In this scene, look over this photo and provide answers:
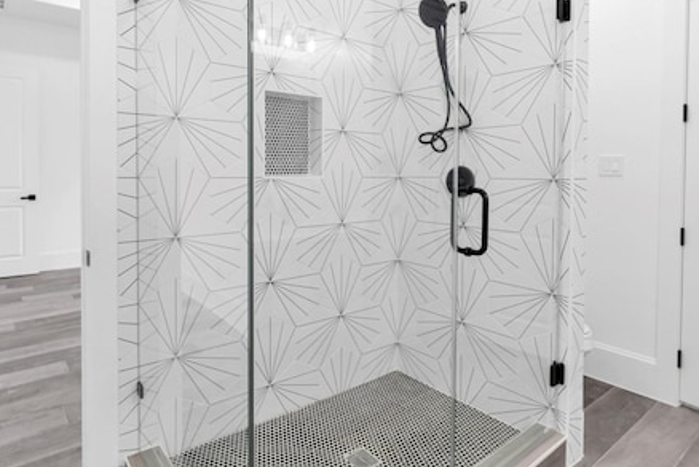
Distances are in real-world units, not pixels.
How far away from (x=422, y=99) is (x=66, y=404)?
86.4 inches

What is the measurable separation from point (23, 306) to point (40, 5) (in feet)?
9.74

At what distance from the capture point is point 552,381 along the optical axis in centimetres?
183

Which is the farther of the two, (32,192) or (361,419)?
(32,192)

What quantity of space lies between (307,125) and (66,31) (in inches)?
185

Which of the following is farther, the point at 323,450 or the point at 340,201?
the point at 340,201

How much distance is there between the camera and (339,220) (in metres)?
2.06

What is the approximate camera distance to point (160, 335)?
150 cm

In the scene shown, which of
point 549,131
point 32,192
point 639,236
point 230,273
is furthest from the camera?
point 32,192

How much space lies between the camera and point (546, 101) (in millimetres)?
1837

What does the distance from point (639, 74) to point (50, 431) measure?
10.5ft

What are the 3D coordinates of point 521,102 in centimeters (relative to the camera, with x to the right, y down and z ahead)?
(68, -52, 191)

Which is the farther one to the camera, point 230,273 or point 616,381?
point 616,381

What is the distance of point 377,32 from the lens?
209cm

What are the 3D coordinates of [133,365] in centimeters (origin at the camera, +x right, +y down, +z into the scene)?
(-73, 45, 154)

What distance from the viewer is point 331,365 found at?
79.6 inches

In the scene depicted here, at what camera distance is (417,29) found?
2071mm

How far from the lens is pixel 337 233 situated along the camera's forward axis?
2.05 meters

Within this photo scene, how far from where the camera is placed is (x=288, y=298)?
176 cm

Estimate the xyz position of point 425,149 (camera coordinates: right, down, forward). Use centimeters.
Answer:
(34, -38, 213)

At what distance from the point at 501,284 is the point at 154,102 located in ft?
4.92

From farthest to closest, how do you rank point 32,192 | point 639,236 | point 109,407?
point 32,192, point 639,236, point 109,407

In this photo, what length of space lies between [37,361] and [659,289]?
338cm
